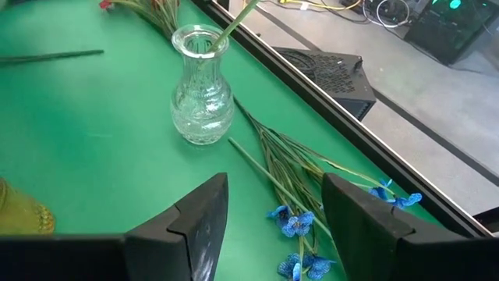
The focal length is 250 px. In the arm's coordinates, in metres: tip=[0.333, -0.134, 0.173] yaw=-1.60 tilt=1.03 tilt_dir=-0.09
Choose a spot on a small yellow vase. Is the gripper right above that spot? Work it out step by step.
Small yellow vase: at (26, 218)
Spot straight below the gripper: (244, 271)
Offset right in the picture ≈ -0.187 m
Offset up in the picture ≈ 0.025 m
Picture right, in the arm's axes = (cos(yaw), sin(yaw)) = (cos(-1.60), sin(-1.60)) = (-0.029, -1.000)
Picture up, in the arm's axes = (-sin(yaw), cos(yaw)) = (1.000, -0.029)
Move = offset right · picture right + offset up · picture up = -0.187 · (-0.029, -1.000) + 0.025 · (1.000, -0.029) = (0.030, 0.186) m
Goal = tip + move = (0.333, -0.134) + (0.030, 0.186) = (0.363, 0.052) m
Distance to move = √(0.030² + 0.186²) = 0.188 m
Lined up (within 0.02 m)? 0.188 ≥ 0.02, so no
